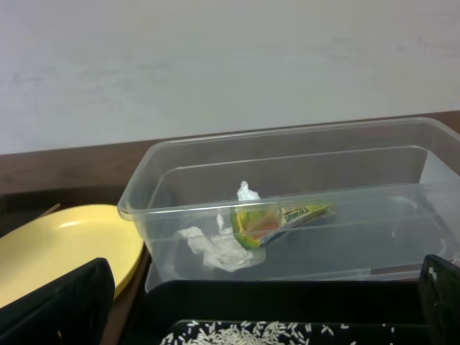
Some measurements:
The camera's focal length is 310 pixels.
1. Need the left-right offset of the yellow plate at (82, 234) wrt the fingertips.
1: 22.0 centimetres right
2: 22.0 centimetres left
2
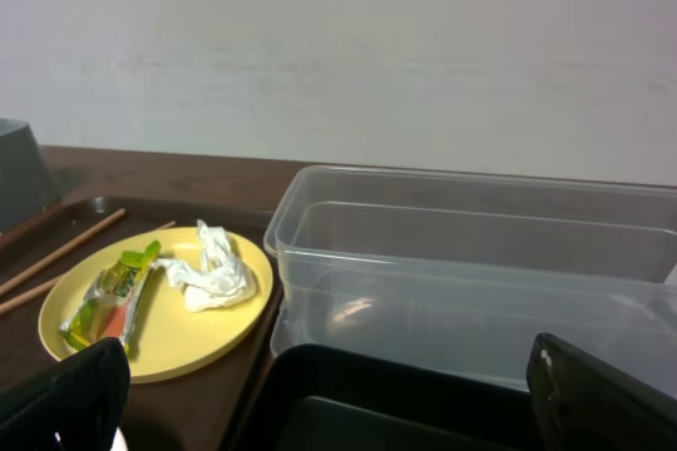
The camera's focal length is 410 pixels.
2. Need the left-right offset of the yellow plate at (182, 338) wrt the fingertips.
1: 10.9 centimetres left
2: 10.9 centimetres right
1
